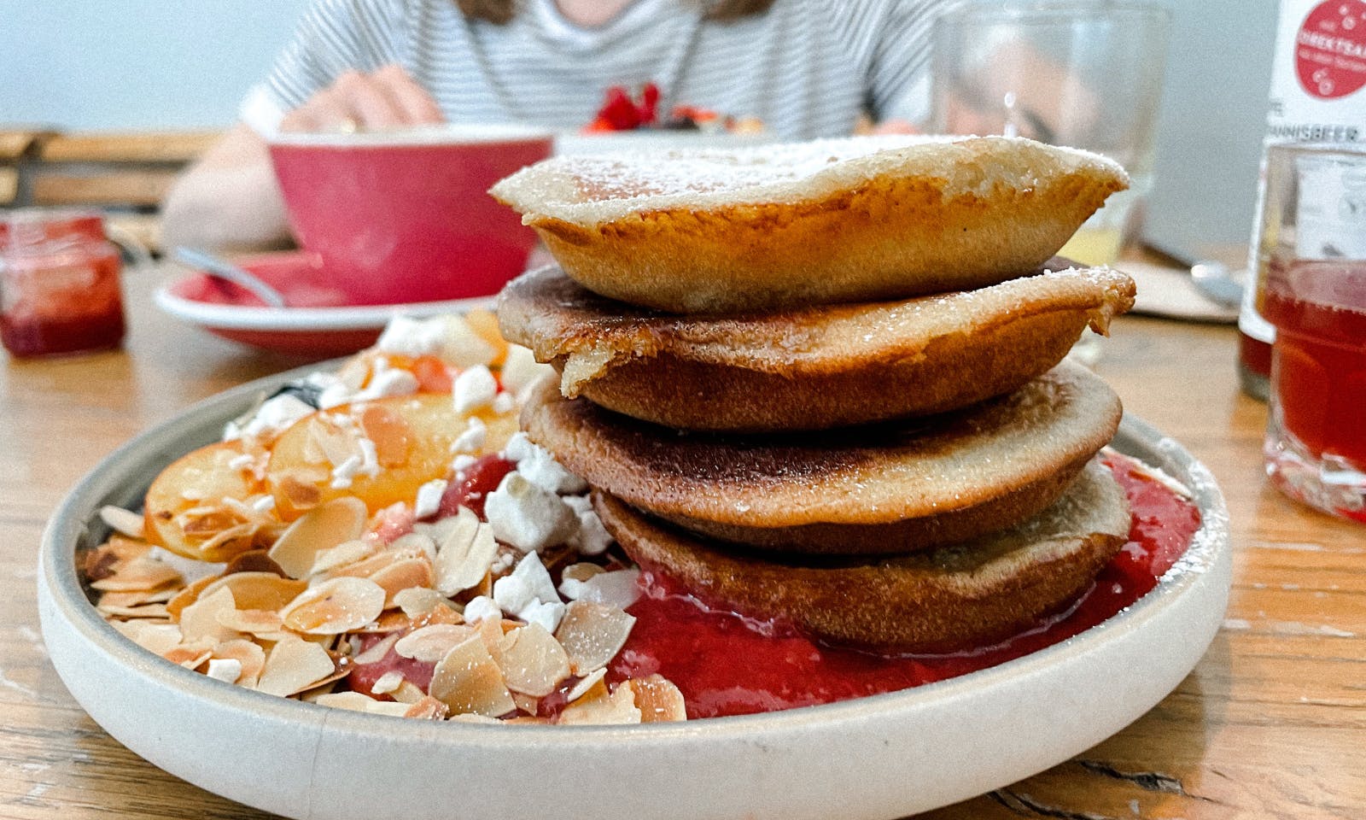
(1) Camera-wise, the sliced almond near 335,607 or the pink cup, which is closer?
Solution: sliced almond
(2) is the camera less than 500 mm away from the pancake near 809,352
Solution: Yep.
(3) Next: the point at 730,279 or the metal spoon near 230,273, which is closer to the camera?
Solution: point at 730,279
